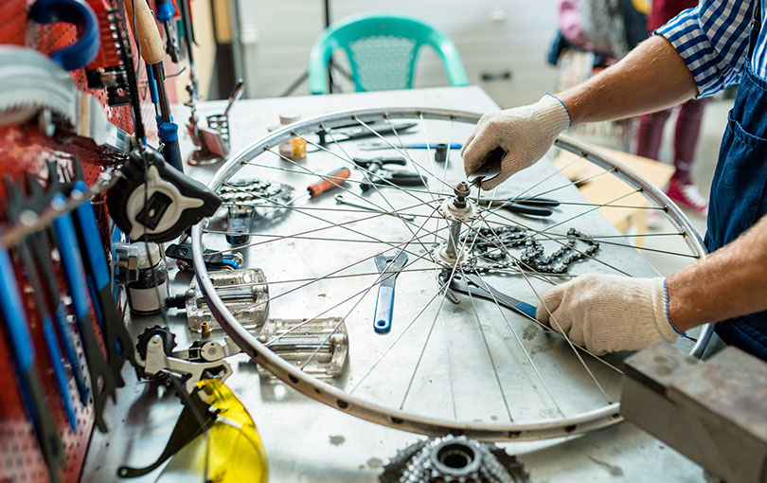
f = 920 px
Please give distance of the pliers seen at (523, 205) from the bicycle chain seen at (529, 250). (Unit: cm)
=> The actual distance between the pliers seen at (523, 205) and the bicycle chain seen at (529, 250) is close to 13 cm.
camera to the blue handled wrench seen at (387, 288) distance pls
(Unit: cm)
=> The blue handled wrench seen at (387, 288) appears at a camera distance of 117 cm.
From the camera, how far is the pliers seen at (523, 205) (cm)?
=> From where the picture was taken, the pliers seen at (523, 205) is about 136 cm away.
